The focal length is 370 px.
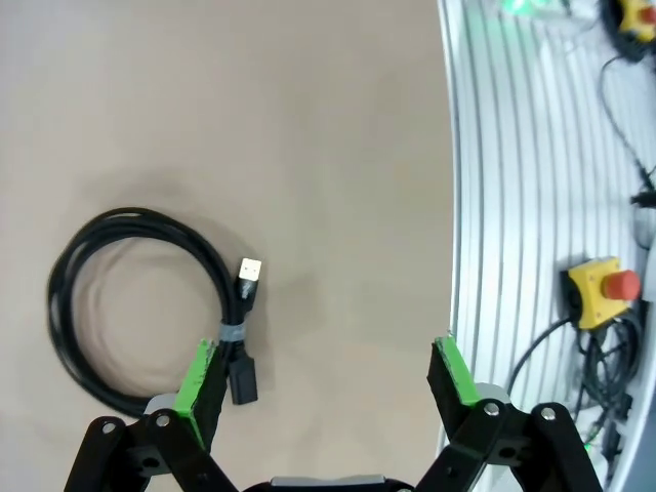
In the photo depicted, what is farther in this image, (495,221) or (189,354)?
(495,221)

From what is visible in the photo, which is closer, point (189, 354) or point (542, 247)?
point (189, 354)

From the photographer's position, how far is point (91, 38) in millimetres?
226

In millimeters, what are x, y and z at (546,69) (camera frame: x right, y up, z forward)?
(322, 269, 427)

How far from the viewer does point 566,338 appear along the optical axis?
0.441 m

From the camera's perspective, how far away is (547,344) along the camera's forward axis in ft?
1.436

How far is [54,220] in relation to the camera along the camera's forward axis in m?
0.229

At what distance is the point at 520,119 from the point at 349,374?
394mm

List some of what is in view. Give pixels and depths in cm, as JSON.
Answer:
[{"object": "yellow stop button", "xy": [600, 292], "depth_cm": 37.6}]

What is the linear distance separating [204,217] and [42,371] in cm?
19.3

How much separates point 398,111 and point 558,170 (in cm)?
31.9

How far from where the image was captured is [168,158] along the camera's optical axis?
0.781 feet

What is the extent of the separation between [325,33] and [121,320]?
260 millimetres

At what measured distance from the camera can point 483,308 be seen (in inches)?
16.73

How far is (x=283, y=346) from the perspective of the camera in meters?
0.251

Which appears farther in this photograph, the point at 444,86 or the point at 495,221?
the point at 495,221

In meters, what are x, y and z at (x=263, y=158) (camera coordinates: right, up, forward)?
(-0.042, 0.065, 0.245)

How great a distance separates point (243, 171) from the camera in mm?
244
